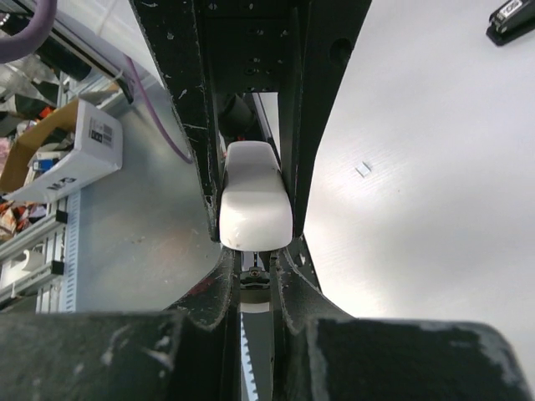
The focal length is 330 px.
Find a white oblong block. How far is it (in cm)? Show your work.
Location: (255, 212)
Endpoints: (221, 196), (287, 196)
Size in pixels = 287 − 221 = 66 px
Actual size ≈ 2.6 cm
Distance = focal length × actual size ÷ size in pixels = 330 × 2.6 ÷ 66 = 13.0 cm
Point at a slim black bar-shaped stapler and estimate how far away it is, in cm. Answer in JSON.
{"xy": [513, 20], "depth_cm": 37.6}
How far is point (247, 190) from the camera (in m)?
0.13
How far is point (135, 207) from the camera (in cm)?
62.9
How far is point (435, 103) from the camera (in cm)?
41.7
